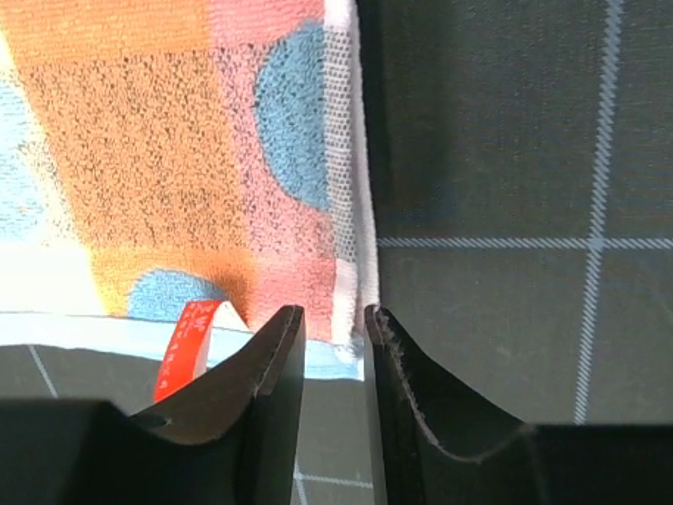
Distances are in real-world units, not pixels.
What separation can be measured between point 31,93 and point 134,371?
113mm

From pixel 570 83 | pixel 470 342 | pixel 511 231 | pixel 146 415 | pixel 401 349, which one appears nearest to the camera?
pixel 146 415

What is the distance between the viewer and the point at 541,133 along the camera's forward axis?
14.2 centimetres

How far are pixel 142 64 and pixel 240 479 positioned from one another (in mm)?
127

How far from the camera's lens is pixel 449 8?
134 millimetres

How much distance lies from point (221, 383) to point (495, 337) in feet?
0.350

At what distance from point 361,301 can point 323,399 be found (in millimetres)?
55

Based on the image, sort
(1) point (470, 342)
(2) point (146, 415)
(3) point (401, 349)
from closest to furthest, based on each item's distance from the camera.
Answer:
(2) point (146, 415)
(3) point (401, 349)
(1) point (470, 342)

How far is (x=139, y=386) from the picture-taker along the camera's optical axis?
234 mm

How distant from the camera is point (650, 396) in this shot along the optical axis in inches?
6.71

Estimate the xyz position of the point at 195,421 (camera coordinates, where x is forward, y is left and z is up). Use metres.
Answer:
(0.075, 0.018, -0.022)

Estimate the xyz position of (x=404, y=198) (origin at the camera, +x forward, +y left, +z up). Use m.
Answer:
(0.161, -0.019, 0.015)

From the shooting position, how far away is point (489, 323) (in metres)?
0.173

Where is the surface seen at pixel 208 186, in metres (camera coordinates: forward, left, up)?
(0.169, 0.037, 0.019)

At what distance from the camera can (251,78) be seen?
0.491 feet

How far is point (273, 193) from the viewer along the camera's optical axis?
0.538ft

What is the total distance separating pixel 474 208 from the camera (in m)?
0.157

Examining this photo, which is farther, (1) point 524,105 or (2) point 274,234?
(2) point 274,234

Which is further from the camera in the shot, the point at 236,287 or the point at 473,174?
the point at 236,287

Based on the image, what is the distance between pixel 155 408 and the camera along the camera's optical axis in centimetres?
8.2

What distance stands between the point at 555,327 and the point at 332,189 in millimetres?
77

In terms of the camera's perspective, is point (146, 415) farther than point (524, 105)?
No

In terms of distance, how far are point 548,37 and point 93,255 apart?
0.505 feet
